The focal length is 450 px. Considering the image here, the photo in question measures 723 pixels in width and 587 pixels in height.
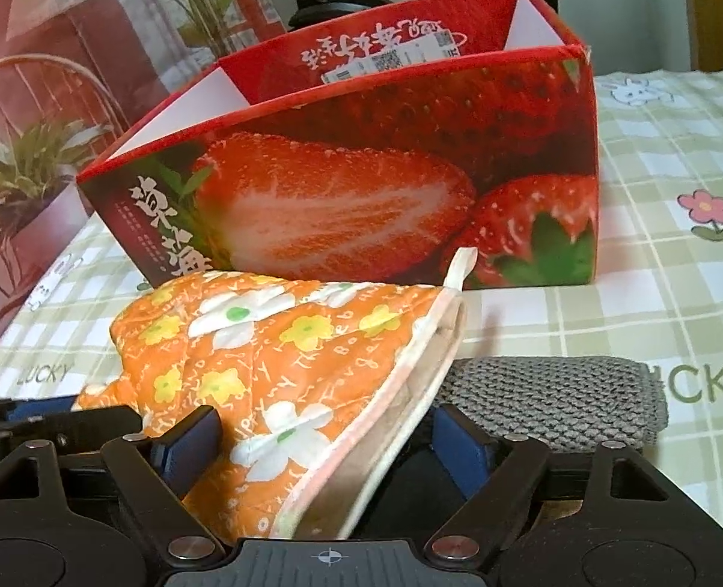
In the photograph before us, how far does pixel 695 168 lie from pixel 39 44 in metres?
0.824

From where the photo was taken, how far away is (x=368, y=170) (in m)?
0.204

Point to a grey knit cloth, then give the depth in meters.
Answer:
(556,402), 0.133 meters

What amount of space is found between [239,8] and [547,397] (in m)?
1.006

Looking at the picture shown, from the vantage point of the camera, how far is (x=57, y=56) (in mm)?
512

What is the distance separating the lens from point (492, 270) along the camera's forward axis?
231 millimetres

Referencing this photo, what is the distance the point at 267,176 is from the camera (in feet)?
0.719

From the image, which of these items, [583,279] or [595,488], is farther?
[583,279]

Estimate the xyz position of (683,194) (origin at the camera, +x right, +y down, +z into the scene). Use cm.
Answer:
(22.1, -6.9, 24.3)

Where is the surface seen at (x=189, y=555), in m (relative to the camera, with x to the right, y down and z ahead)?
(-0.023, 0.036, 0.050)

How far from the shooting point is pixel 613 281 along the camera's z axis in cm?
21.7

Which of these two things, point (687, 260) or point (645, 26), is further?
point (645, 26)

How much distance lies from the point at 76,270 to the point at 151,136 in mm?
243

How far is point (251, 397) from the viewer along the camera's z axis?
148 millimetres

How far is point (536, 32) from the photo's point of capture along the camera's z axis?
220 mm

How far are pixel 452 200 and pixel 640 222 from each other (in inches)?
5.36

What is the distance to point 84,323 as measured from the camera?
0.364 metres
